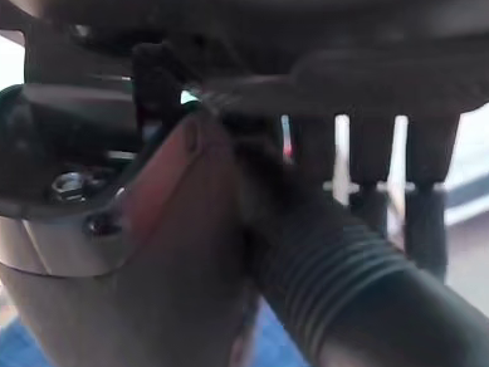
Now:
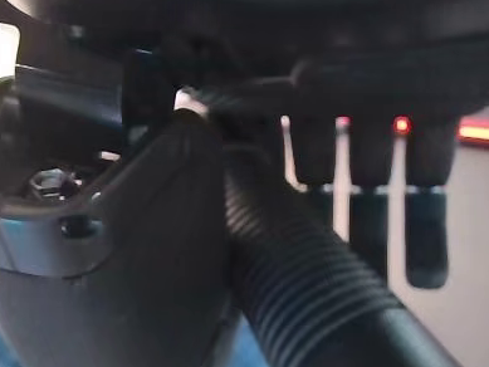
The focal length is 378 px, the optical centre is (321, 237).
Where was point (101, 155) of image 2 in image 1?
moved
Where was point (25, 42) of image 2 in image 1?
on the gripper
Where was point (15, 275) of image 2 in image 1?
on the gripper
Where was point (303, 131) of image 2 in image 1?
on the gripper
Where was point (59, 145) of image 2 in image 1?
on the gripper
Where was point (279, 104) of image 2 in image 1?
on the gripper
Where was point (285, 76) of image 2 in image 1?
on the gripper
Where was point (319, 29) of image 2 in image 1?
on the gripper
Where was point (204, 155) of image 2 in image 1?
on the gripper
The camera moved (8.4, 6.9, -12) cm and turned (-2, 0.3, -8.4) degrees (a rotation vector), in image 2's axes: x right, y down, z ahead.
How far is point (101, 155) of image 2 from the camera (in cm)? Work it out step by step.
Same point in image 1: it moved, so can't triangulate
Estimated depth ≈ 5.7 cm
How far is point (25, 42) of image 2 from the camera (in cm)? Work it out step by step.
Same point in image 1: it moves with the camera, so can't triangulate
Estimated depth ≈ 5.3 cm
